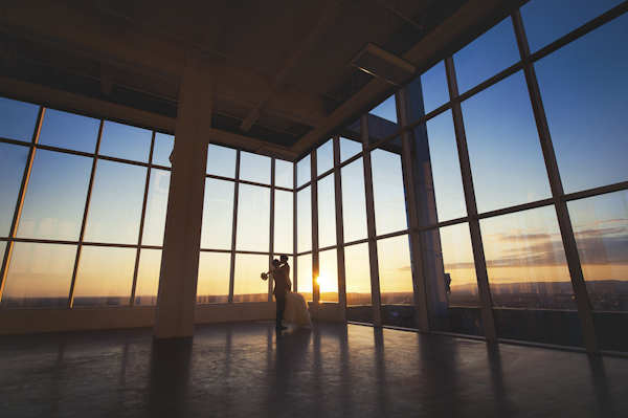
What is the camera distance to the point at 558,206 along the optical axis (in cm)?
455

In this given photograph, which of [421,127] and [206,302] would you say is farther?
[206,302]

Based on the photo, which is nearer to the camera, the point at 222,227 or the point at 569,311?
the point at 569,311

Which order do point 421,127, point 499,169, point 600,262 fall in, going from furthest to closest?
1. point 421,127
2. point 499,169
3. point 600,262

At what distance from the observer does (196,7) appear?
631 centimetres

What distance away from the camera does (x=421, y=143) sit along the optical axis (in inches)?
276

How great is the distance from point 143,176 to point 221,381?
26.8 feet

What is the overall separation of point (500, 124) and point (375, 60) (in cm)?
263

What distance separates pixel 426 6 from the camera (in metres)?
6.33

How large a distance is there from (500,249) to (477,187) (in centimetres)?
123

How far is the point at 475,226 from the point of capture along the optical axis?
5582 millimetres

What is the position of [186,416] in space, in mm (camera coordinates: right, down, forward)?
(-841, 1370, 1970)

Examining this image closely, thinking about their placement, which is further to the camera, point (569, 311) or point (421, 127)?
point (421, 127)

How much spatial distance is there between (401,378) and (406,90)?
671 cm

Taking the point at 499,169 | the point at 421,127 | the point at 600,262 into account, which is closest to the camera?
the point at 600,262

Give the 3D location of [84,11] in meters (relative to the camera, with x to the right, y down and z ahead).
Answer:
(-4.96, -4.27, 6.43)

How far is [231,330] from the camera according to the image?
682 centimetres

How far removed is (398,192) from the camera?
7.33 metres

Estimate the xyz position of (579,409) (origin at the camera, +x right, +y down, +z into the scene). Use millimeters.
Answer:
(1833, 1381, 2059)

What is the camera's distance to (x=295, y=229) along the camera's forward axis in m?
11.3

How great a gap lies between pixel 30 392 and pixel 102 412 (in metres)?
1.01

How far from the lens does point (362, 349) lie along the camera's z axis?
435cm

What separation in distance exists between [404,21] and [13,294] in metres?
11.2
